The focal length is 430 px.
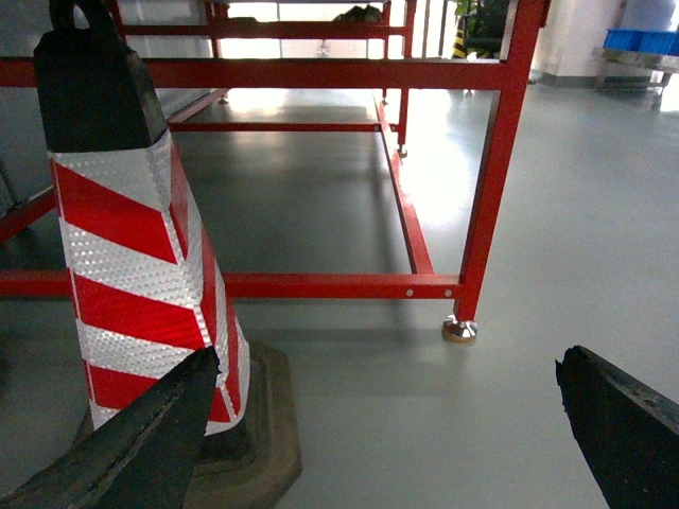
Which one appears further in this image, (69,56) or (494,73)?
(494,73)

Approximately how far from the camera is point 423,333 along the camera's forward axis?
3.104ft

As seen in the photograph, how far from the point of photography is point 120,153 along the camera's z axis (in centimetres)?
44.0

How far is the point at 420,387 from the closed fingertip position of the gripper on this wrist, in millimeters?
757

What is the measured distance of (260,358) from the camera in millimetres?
819

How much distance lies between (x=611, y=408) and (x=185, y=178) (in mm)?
545

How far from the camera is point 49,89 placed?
0.41 metres

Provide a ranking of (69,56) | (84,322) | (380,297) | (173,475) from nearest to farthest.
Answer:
(173,475), (69,56), (84,322), (380,297)

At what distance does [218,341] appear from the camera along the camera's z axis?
57.6 centimetres

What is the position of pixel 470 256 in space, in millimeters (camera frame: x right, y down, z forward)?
(237, -13, 817)

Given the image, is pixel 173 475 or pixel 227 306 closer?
pixel 173 475

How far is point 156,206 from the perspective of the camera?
0.47 metres

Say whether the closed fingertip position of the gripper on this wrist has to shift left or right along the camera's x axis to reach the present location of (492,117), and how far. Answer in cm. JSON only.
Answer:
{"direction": "right", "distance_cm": 22.6}

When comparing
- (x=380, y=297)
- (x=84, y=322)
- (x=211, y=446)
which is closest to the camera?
(x=84, y=322)

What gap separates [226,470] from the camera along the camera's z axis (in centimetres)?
63.1

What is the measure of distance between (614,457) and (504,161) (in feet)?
2.27

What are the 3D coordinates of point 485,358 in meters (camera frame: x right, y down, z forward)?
(0.287, 0.200, 0.878)

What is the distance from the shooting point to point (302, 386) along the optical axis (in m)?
0.81

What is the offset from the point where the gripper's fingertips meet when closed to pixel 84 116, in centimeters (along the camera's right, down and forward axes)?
(-27.2, -17.0, 32.1)

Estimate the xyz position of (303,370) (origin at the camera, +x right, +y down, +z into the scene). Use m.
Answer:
(-0.086, 0.216, 0.849)

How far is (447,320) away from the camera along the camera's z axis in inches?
37.32

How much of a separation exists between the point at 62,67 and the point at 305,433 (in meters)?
0.61

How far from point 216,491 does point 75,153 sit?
48.6cm

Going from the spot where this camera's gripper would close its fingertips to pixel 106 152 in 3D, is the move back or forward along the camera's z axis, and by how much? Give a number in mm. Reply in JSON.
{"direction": "forward", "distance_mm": 335}

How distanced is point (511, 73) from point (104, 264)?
612mm

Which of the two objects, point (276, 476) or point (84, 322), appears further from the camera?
point (276, 476)
